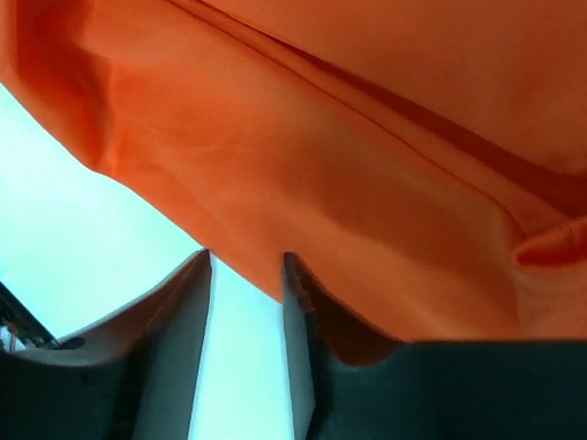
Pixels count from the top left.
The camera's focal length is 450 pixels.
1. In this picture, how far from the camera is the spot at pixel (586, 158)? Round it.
Roughly 11 centimetres.
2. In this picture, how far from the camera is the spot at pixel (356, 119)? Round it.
Roughly 14 centimetres.
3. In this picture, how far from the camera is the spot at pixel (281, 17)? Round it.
Roughly 13 centimetres.
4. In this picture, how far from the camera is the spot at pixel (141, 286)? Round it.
Roughly 30 centimetres.
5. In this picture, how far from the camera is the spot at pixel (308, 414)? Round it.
Roughly 8 centimetres.
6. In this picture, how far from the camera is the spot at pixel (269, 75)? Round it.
Roughly 14 centimetres.
